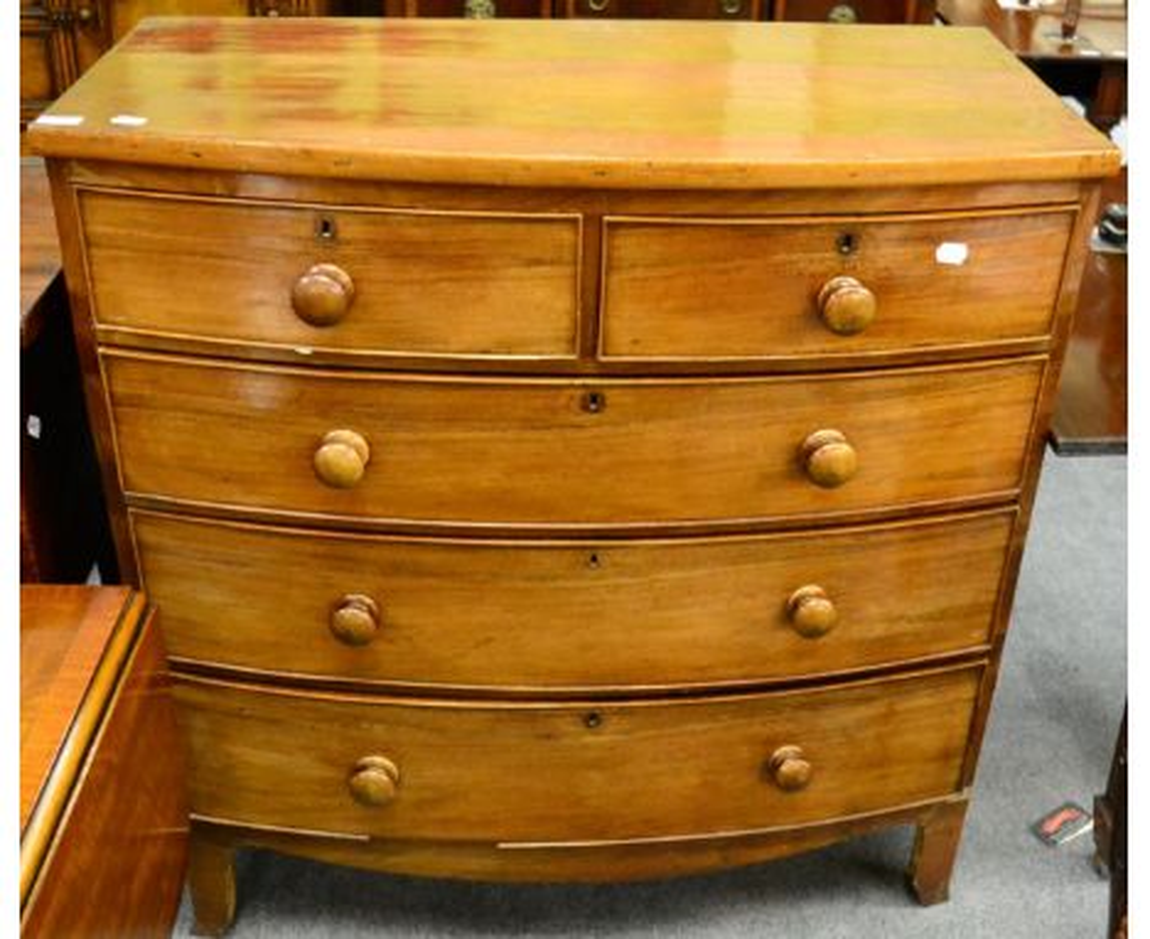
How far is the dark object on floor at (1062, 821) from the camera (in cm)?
193.5
